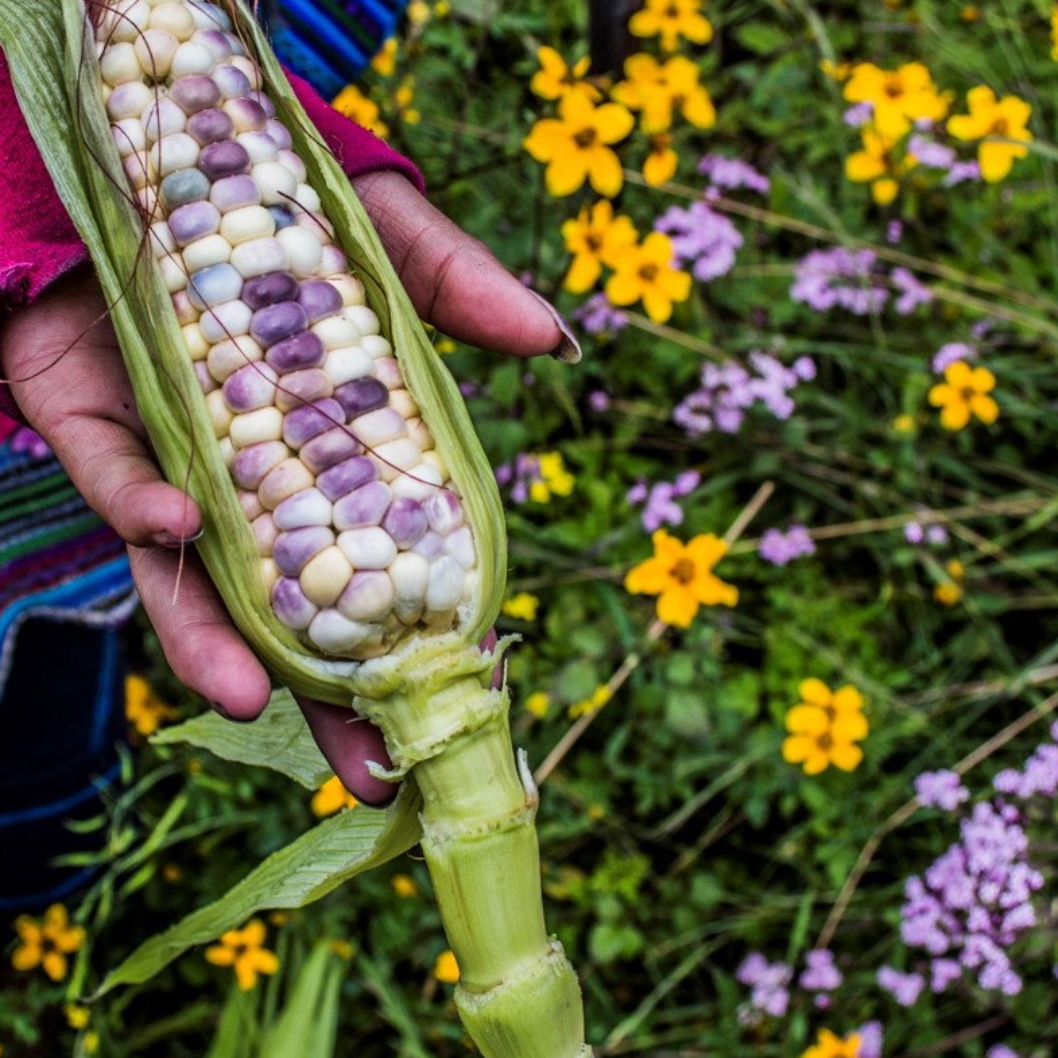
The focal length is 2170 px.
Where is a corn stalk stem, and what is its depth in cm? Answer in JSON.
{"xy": [492, 892], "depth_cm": 46.8}
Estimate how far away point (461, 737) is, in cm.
47.1
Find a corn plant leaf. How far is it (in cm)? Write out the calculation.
Pixel: (286, 882)
Edges: (93, 996), (417, 807)
Span in pixels = √((417 − 93)² + (996 − 807)²) = 375 px
Real span ≈ 8.7 cm
Depth = focal length × real span / span in pixels = 2170 × 8.7 / 375 = 50.3 cm
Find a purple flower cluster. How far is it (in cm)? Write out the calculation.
Pixel: (973, 902)
Edges: (953, 983), (1002, 801)
Span in pixels = √((1002 − 953)² + (983 − 801)²) = 188 px
Real span ≈ 6.3 cm
Depth = focal length × real span / span in pixels = 2170 × 6.3 / 188 = 72.7 cm
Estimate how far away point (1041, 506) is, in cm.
83.9
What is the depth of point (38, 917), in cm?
86.1
